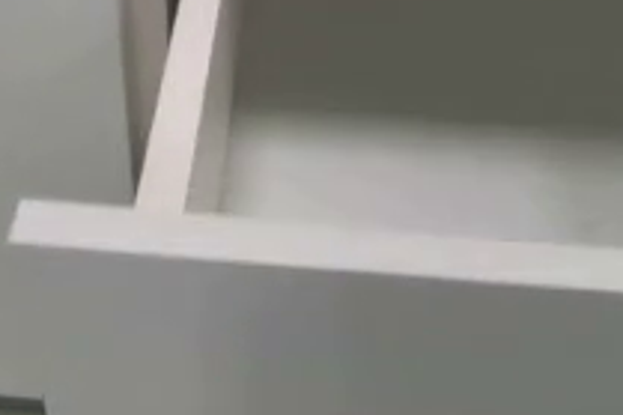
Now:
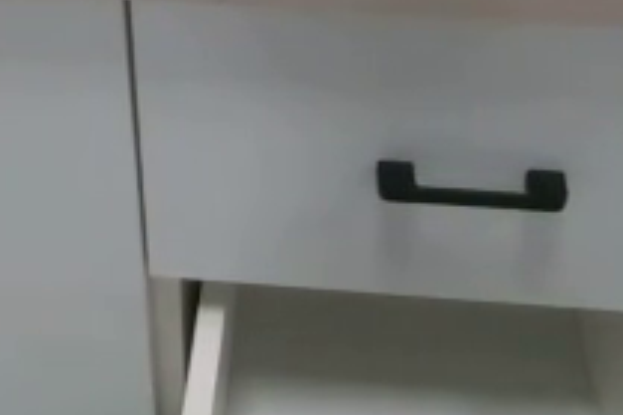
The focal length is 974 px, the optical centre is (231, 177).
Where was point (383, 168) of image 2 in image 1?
out of view
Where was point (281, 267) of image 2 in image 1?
out of view
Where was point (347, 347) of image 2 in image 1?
[392, 83]
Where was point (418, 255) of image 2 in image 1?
out of view
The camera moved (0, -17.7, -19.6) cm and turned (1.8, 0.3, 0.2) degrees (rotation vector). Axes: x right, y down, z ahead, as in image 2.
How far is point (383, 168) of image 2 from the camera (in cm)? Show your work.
In image 1: out of view, so can't triangulate
Depth by eye ~ 53.7 cm
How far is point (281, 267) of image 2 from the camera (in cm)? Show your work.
In image 1: out of view, so can't triangulate
Depth by eye ~ 60.4 cm
